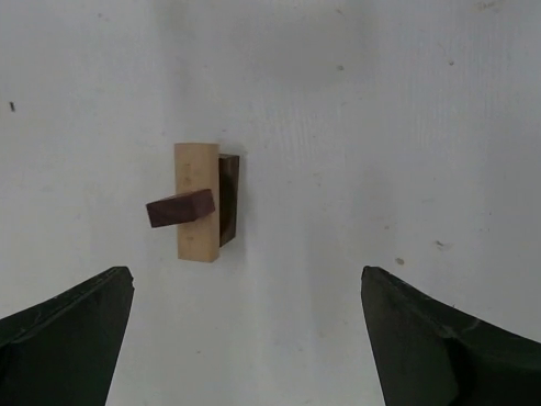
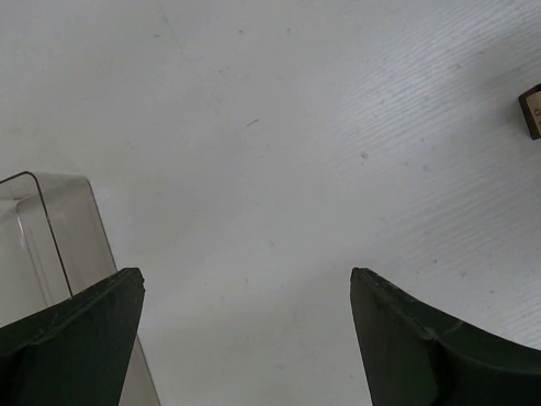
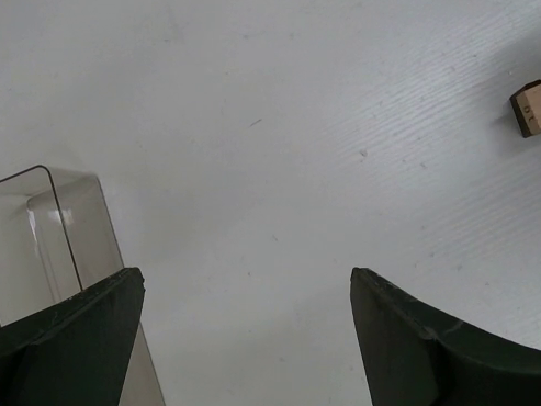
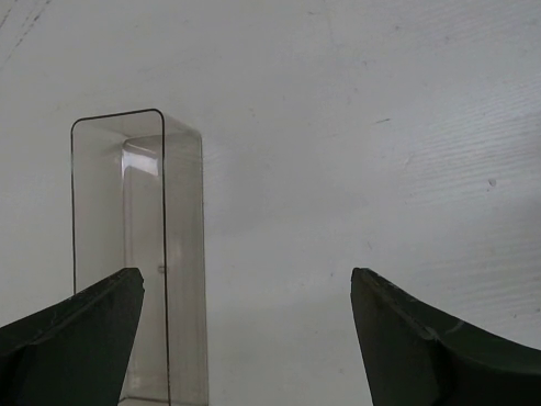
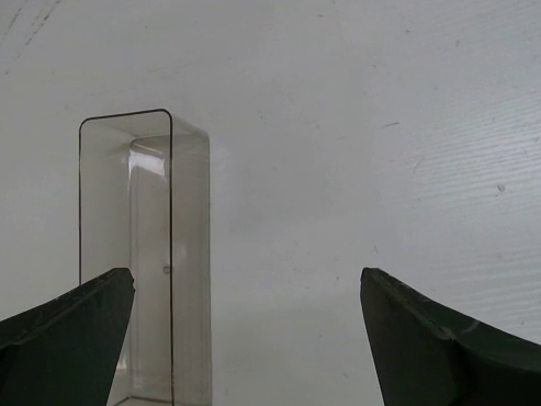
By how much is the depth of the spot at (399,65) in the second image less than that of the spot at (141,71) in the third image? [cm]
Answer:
5.5 centimetres
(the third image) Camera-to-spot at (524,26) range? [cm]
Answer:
29.0 centimetres
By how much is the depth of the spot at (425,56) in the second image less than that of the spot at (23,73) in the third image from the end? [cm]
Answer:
8.2 centimetres
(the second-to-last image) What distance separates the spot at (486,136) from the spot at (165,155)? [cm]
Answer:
21.3 centimetres
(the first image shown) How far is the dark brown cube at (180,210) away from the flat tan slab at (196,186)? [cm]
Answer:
3.1 centimetres
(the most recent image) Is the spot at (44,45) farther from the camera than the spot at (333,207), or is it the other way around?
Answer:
The spot at (44,45)
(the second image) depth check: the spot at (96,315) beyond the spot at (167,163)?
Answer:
No
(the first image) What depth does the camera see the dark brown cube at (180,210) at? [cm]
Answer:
23.8 centimetres
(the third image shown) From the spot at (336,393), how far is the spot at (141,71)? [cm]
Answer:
28.9 centimetres
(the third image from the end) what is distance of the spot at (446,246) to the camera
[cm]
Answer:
29.6 centimetres
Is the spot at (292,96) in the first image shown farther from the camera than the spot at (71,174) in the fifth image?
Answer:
No
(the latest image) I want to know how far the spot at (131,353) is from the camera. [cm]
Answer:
35.2 centimetres
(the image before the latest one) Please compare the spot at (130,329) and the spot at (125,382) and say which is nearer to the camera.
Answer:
The spot at (130,329)
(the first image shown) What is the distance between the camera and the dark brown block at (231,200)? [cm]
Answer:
29.6 centimetres
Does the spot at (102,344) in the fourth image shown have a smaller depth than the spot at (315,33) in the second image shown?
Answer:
Yes
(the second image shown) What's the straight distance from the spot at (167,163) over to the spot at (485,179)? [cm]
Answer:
22.2 centimetres
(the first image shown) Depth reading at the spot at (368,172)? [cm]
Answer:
27.9 centimetres
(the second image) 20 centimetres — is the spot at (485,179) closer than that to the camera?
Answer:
No
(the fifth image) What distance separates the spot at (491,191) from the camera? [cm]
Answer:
28.1 centimetres
